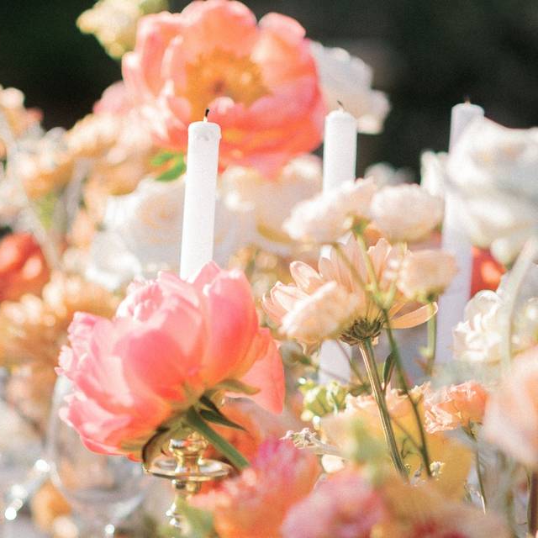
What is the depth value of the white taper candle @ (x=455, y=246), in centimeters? 104.1 cm
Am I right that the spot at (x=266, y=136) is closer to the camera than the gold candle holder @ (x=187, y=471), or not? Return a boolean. false
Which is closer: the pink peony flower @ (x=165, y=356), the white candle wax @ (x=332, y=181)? the pink peony flower
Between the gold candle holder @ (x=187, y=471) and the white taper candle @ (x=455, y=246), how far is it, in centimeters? 26.4 cm
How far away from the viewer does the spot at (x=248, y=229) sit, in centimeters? 122.1 cm
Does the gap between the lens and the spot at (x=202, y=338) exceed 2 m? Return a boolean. false
